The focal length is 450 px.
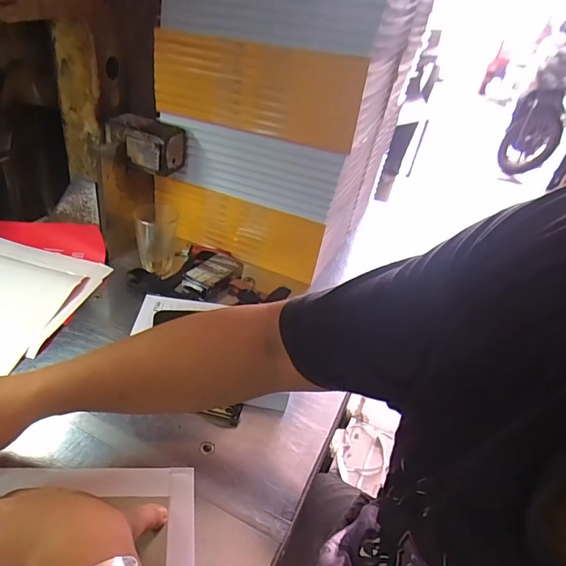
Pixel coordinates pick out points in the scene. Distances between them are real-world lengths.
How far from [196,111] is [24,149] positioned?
0.277 m

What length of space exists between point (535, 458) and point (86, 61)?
2.172 feet

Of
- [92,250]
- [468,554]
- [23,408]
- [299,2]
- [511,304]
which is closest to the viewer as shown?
[468,554]

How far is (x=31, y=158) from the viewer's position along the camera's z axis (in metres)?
0.687

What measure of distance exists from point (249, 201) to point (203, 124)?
129mm

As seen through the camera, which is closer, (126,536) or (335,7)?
(126,536)

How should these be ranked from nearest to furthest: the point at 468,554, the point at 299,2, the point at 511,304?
1. the point at 468,554
2. the point at 511,304
3. the point at 299,2

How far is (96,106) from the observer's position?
630 millimetres

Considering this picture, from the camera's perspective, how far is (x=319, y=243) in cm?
69.7

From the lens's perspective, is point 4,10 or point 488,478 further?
point 4,10

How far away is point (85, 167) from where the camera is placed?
0.691 m

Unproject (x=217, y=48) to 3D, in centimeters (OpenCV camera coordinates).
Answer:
(-9.4, -31.0, 62.8)

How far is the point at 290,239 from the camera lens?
2.347 ft

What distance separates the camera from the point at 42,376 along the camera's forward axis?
1.183 ft

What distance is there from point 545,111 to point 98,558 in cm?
285.7

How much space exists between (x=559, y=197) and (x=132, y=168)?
0.574m

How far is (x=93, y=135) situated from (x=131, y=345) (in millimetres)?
412

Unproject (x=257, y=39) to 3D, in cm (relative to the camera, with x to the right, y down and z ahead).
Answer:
(-3.8, -30.5, 60.4)

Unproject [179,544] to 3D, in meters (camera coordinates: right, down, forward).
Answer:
(-0.094, 0.237, 0.372)

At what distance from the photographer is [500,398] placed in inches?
8.91

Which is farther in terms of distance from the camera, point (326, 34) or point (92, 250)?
point (92, 250)

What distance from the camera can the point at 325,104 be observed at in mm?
612

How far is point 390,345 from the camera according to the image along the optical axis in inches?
12.93
